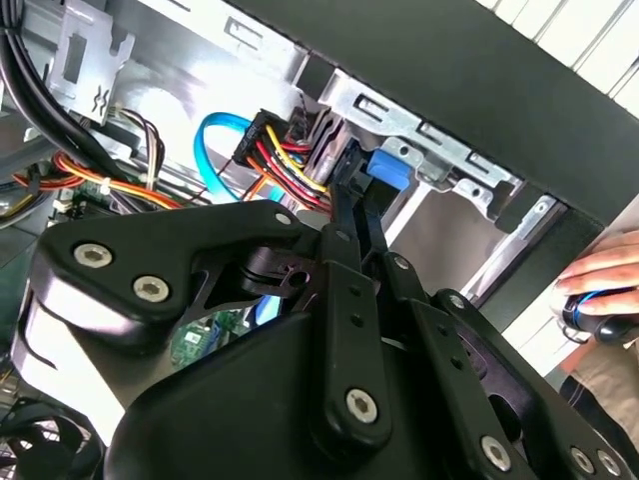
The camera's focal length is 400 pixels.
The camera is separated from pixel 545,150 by 138 mm.
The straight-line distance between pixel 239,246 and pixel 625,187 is 143 mm.
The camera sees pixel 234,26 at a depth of 119 mm.
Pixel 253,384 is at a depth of 67 mm.
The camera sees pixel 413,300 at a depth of 106 mm.
